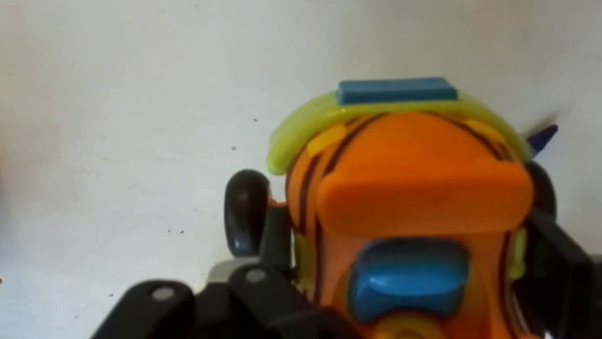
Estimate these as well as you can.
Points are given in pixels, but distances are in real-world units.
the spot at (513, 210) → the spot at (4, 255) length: 231 mm.
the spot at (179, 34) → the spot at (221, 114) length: 37 mm.
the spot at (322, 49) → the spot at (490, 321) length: 131 mm.
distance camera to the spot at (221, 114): 243 mm.
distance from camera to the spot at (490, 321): 143 mm.
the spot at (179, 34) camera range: 232 mm.
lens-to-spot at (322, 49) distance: 233 mm.
